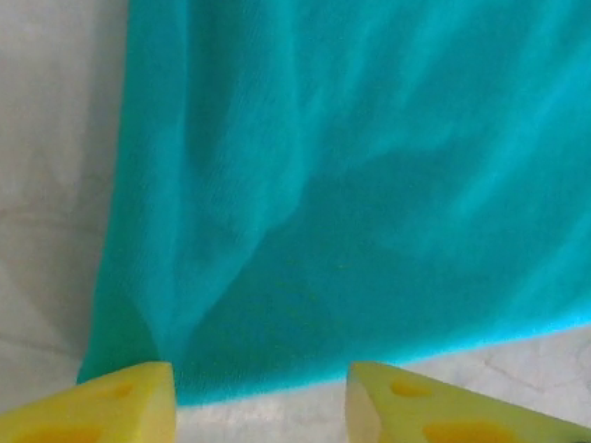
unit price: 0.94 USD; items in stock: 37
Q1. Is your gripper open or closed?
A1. Your gripper is open.

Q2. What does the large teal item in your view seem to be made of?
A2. It seems to be made of soft fabric.

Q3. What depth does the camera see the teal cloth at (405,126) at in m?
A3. 0.126 metres

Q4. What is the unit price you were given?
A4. The unit price is 0.94 USD.

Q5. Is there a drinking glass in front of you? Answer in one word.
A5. No

